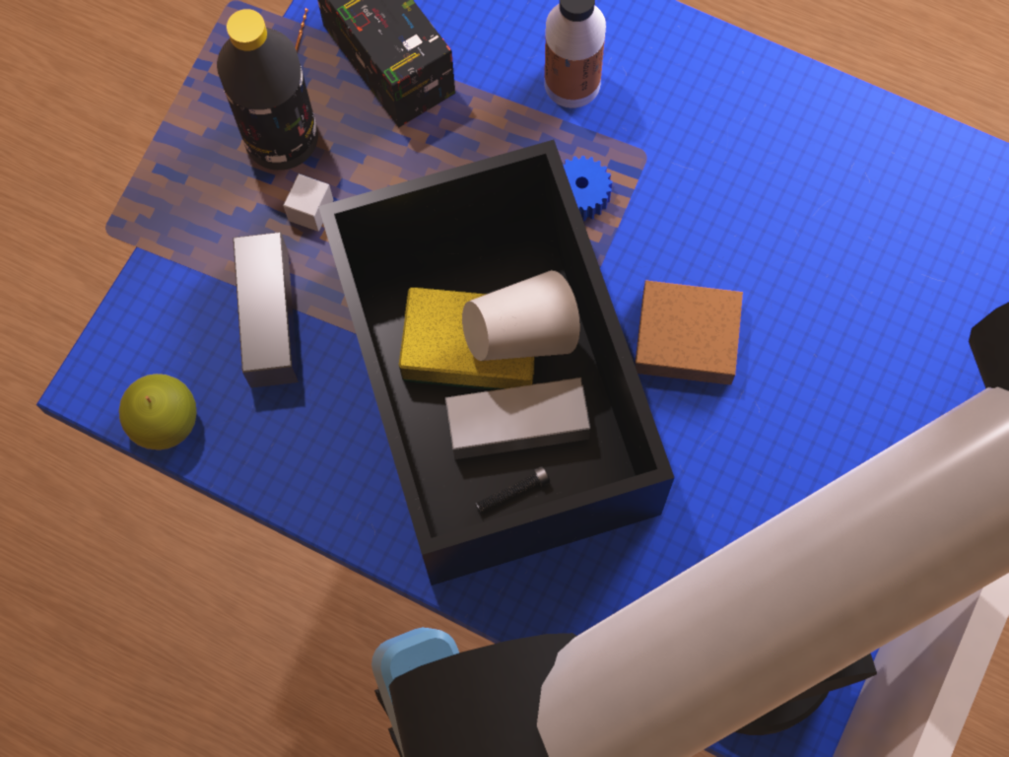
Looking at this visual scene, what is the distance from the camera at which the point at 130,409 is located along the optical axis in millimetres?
1257

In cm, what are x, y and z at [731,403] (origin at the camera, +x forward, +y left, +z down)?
(130.9, -19.4, 2.1)

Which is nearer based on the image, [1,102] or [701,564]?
[701,564]

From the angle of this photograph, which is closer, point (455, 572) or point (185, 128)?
point (455, 572)

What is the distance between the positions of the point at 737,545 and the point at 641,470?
1.763ft

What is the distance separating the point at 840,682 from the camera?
1.05 metres

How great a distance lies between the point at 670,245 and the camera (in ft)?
4.45

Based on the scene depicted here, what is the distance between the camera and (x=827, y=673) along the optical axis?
0.70 metres

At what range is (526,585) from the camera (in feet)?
4.14

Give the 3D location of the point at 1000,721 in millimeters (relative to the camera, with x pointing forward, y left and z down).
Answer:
(2063, -667, 460)

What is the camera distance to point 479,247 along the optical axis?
4.445 feet

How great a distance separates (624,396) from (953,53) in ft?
4.63

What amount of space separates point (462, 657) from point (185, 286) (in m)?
0.72

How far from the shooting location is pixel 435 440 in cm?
129.9

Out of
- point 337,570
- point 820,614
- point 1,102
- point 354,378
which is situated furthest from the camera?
point 1,102

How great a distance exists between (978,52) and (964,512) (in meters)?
1.90

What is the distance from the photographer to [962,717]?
918 millimetres
